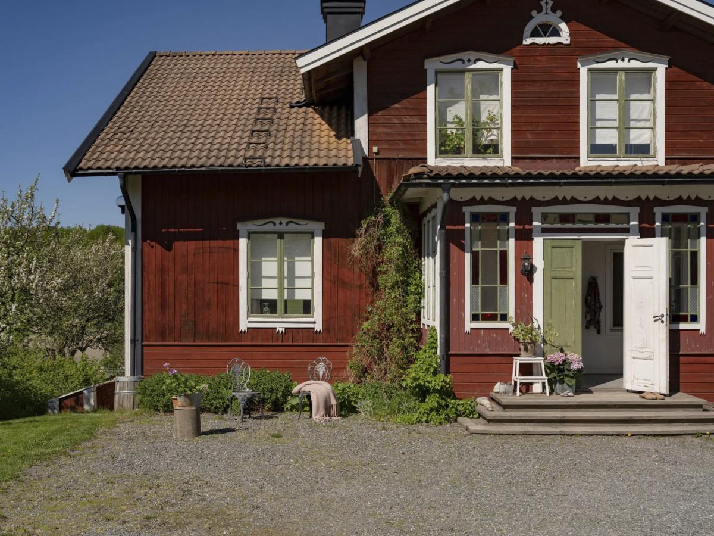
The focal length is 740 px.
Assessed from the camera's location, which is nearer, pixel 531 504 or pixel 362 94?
pixel 531 504

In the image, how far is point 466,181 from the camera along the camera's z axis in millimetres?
10523

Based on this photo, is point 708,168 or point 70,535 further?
point 708,168

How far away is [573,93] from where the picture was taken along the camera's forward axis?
40.7 feet

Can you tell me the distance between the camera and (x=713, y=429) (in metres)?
9.88

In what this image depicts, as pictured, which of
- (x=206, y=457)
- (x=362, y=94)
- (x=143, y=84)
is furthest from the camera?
(x=143, y=84)

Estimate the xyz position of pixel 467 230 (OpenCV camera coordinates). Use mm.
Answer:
(1654, -554, 11062)

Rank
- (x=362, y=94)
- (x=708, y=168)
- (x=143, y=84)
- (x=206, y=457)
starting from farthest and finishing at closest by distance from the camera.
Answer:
(x=143, y=84) > (x=362, y=94) > (x=708, y=168) > (x=206, y=457)

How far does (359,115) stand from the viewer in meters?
12.5

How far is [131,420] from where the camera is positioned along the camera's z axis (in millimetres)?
11344

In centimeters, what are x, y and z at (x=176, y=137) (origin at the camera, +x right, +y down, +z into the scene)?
(-318, -230, 1309)

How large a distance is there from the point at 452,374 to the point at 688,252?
4.07 meters

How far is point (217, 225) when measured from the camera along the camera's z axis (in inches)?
503

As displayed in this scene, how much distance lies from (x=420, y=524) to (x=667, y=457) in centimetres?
397

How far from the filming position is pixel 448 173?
10523mm

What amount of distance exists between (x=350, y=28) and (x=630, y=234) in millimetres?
7070

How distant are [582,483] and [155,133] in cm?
943

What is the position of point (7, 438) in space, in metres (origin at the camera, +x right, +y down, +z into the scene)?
(-4.66, 2.27, 9.90)

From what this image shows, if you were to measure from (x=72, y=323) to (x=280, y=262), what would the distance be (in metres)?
9.65

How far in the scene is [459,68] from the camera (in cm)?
1238

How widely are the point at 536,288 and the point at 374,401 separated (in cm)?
301

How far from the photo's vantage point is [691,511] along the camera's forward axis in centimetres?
651

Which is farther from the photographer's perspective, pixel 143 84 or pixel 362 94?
pixel 143 84
